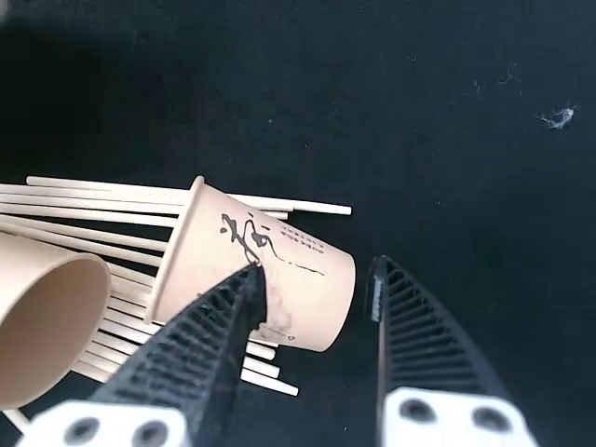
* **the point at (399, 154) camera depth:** 26 centimetres
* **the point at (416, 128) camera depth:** 27 centimetres
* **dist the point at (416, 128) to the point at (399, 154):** 2 centimetres
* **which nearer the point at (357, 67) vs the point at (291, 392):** the point at (291, 392)
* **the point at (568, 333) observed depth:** 25 centimetres
